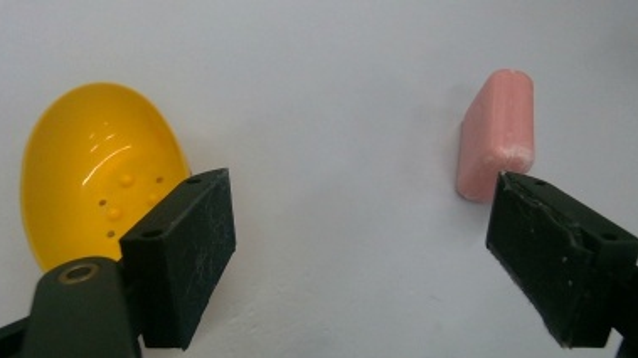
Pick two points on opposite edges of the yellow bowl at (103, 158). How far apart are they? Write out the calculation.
Physical span ≈ 8.9 cm
Edge pixels: (30, 246), (150, 103)
Span in the image = √((150 - 30)² + (246 - 103)²) = 187 px
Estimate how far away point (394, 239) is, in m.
0.233
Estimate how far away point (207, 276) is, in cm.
9.0
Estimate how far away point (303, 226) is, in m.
0.232
